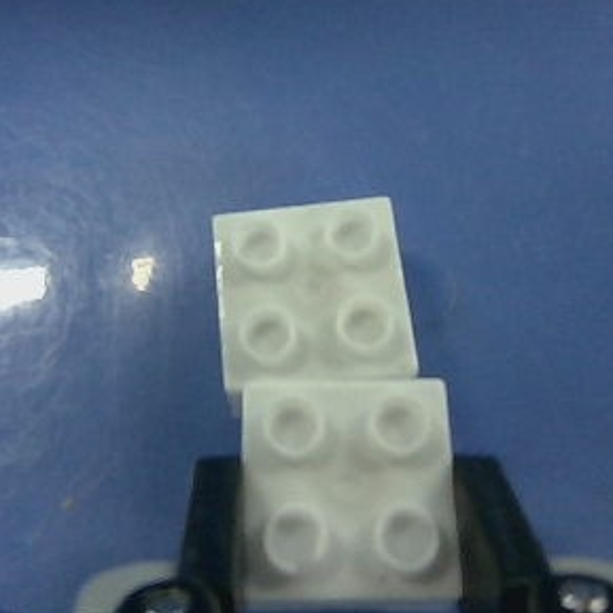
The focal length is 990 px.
Planning a pinch grasp on the block at (346, 461): how wide is it? Tell me briefly.
The block at (346, 461): about 3.1 cm.
